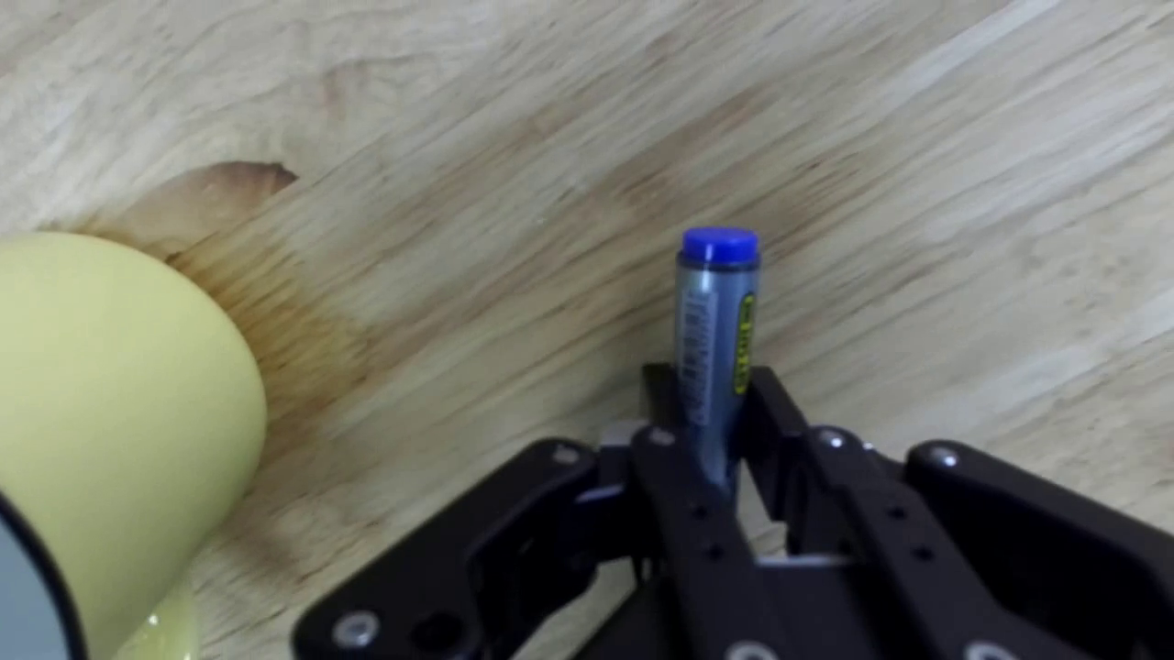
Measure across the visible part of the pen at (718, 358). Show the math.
True span ~ 1.7 cm
Edges: (675, 358), (749, 359)
Apparent span = sqrt((749 - 675)**2 + (359 - 358)**2) = 74 px
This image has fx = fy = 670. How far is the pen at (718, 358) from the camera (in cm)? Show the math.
Depth = focal length * true span / apparent span = 670 * 1.7 / 74 = 15.4 cm
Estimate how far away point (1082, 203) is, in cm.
17.4
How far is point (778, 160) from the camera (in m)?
0.17
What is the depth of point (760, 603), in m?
0.08
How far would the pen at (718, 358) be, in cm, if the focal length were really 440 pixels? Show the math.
Depth = focal length * true span / apparent span = 440 * 1.7 / 74 = 10.1 cm
